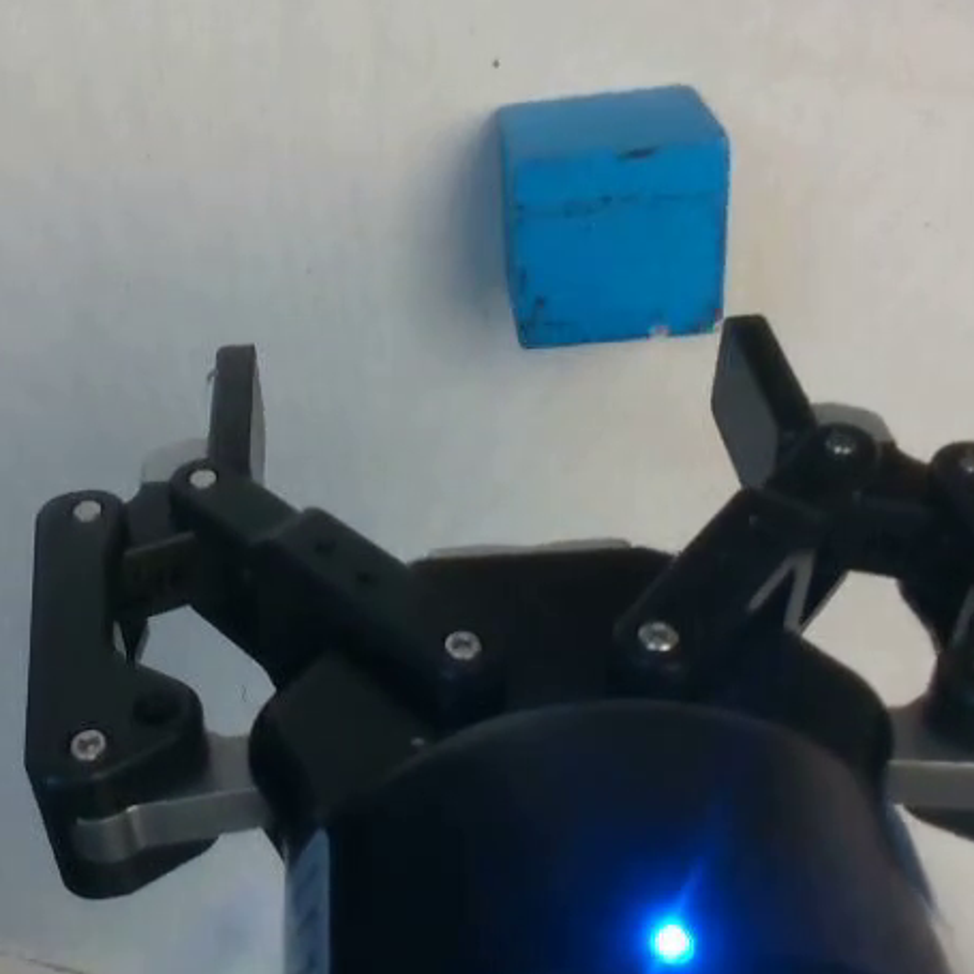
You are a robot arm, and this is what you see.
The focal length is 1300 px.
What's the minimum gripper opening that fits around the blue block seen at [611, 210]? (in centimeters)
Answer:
Around 5.1 centimeters
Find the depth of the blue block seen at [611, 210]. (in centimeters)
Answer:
Around 30.8 centimeters
